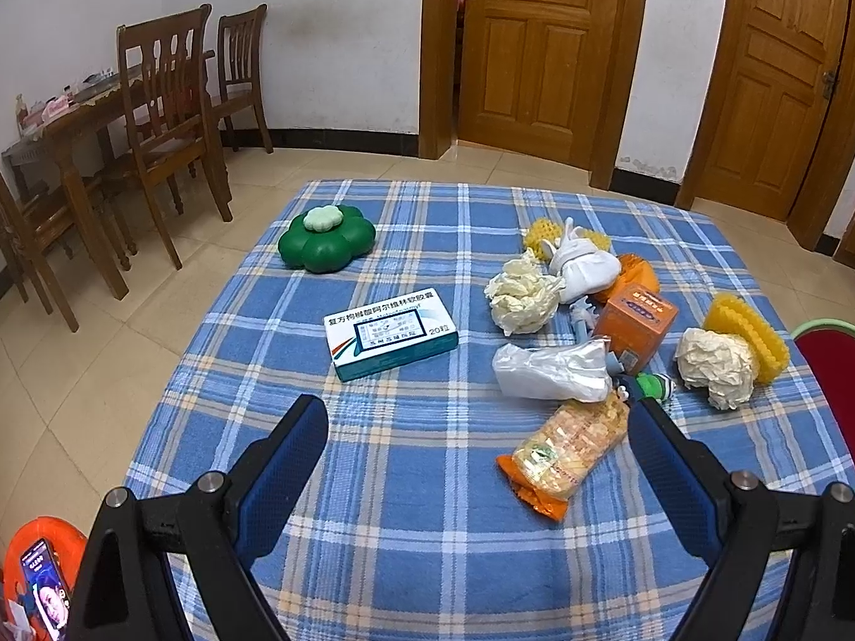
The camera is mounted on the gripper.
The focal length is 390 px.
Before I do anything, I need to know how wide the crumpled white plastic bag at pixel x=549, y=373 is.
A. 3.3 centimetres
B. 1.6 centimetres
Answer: A
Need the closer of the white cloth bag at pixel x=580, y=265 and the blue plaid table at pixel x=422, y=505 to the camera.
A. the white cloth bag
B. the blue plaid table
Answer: B
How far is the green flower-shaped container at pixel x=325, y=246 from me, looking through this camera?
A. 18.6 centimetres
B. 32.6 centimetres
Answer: B
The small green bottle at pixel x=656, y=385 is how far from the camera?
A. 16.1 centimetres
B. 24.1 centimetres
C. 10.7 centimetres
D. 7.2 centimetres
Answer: B
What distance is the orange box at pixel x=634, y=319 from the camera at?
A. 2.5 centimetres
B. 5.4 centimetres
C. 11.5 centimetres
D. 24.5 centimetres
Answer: D
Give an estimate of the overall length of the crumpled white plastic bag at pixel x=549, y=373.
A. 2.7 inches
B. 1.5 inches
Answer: A
